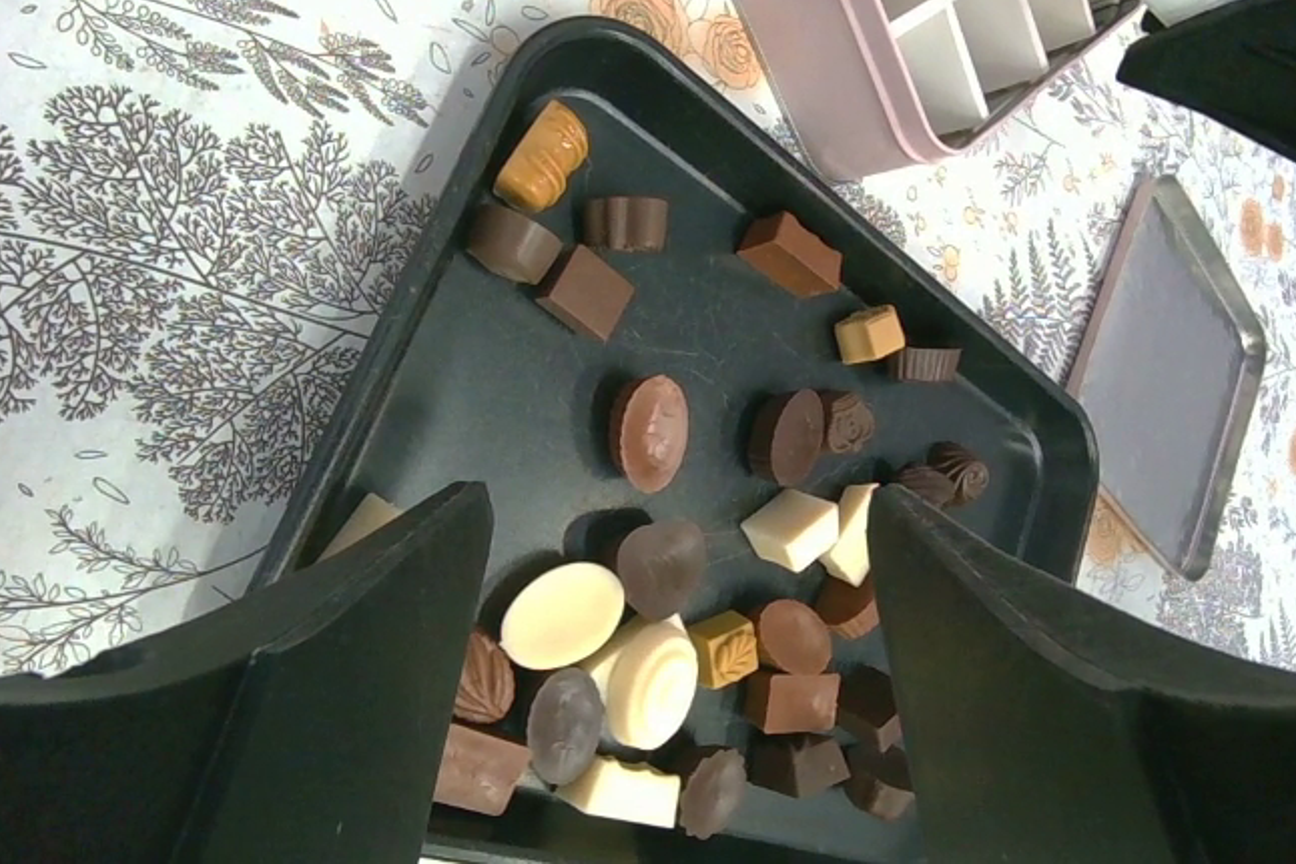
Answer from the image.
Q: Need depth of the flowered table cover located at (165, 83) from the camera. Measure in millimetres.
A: 209
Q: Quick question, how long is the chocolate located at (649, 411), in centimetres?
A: 3.6
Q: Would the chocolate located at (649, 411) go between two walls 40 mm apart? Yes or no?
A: Yes
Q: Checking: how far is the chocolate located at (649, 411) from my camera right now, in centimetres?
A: 27.3
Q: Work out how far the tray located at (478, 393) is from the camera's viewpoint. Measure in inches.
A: 10.2
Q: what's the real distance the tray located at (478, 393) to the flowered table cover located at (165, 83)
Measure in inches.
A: 4.4
